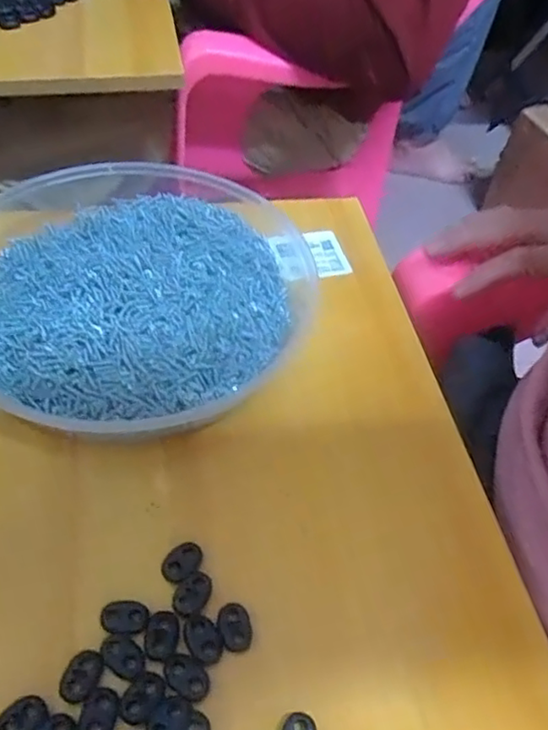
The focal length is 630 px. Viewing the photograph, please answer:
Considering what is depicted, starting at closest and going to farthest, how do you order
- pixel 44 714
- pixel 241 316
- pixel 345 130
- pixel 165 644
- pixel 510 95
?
1. pixel 44 714
2. pixel 165 644
3. pixel 241 316
4. pixel 345 130
5. pixel 510 95

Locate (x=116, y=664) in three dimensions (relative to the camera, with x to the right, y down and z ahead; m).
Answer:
(-0.069, 0.131, 0.264)

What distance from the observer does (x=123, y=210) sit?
0.451 metres

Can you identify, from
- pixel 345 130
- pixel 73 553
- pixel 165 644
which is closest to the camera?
pixel 165 644

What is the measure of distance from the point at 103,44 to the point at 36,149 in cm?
15.4

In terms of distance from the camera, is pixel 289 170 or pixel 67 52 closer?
pixel 67 52

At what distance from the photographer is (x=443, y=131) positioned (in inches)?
54.58

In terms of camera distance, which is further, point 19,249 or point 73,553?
point 19,249

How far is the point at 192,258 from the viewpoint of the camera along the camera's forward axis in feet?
1.361

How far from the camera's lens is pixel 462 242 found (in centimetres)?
44.4

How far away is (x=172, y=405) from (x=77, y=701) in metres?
0.149

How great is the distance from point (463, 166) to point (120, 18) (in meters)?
0.921

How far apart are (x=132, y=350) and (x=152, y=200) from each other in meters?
0.139

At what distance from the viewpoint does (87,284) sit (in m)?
0.391

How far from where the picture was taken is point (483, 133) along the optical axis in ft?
4.726

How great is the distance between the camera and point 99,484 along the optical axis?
32.9 centimetres

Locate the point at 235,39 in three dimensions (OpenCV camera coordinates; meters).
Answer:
(-0.042, -0.339, 0.677)

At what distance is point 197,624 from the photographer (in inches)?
11.02

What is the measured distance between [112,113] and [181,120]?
82mm

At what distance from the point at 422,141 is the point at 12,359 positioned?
122.3 cm

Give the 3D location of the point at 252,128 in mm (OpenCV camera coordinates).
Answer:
(-28, -285, 781)

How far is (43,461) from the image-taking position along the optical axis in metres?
0.332

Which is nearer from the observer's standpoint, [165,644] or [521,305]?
[165,644]
